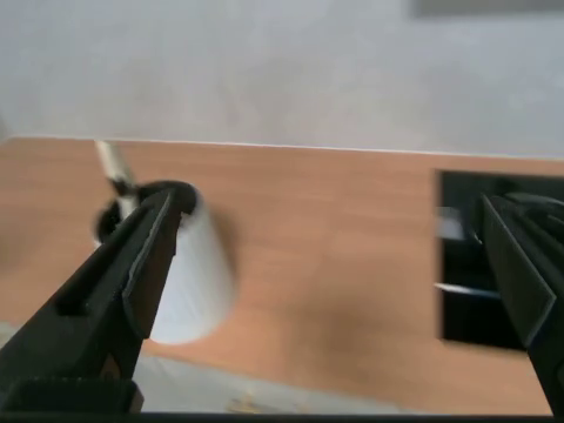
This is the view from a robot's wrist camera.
### How far does the spot at pixel <173, 289> lie from the point of view of this shot?
0.513 meters

### What's the distance from my viewpoint to the spot at pixel <240, 344>?
0.565 meters

### Give an estimate of the distance between the spot at pixel <48, 72> and the spot at pixel <445, 119>.
1.074 meters

### What's the distance to the spot at pixel <445, 119> from the camera position?
0.848 meters

### Which is the far one, the spot at pixel <48, 72> or the spot at pixel <504, 132>?
the spot at pixel <48, 72>

### Does the spot at pixel <20, 161> appear deeper in the image than the spot at pixel <39, 201>? Reply YES or NO.
YES

### Tell me the distance between the spot at pixel <39, 201> and the spot at pixel <240, 344>.
0.678 meters

### Distance of the spot at pixel <20, 161> relative to the spot at pixel <504, 132>?
1.284 meters

